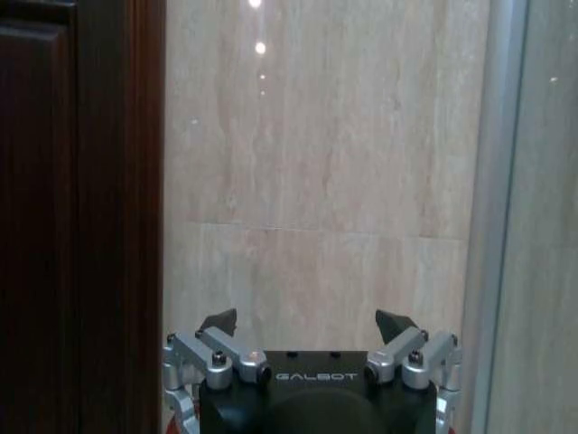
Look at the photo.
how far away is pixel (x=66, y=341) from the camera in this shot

The scene depth at pixel (x=66, y=341) is 21.4 inches.

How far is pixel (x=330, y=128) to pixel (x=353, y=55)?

Pixel (x=353, y=55) lies at a distance from pixel (x=330, y=128) of about 3.6 inches.

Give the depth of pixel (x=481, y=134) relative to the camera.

From the lens, pixel (x=481, y=134) is about 18.3 inches away.

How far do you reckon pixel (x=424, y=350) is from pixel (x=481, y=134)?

The Euclidean distance from pixel (x=424, y=350) to pixel (x=481, y=134) measures 16.7 inches.

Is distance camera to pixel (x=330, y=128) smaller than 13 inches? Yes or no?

no

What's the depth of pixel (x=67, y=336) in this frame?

From where the picture was taken, pixel (x=67, y=336) is about 21.4 inches away.

